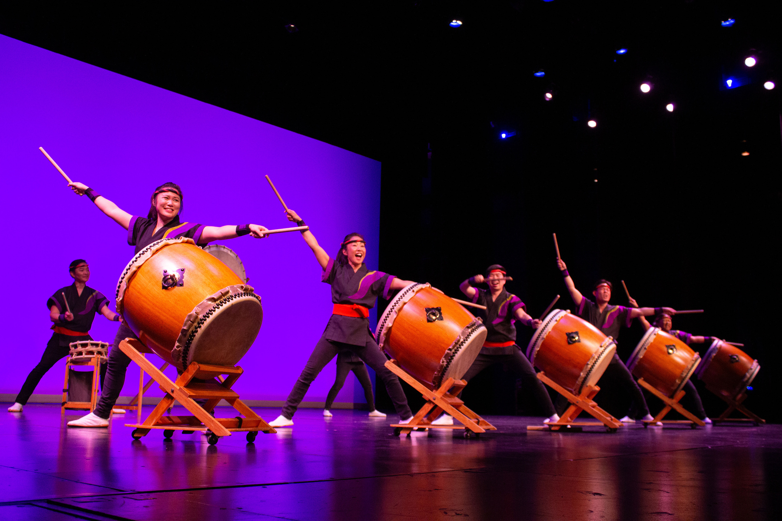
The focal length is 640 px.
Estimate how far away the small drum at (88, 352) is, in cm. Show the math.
Opposite edges: (69, 352), (107, 352)
Real span ≈ 26.7 cm
Span in pixels = 107 - 69 = 38 px
Distance = focal length · real span / span in pixels = 640 · 26.7 / 38 = 449.7 cm
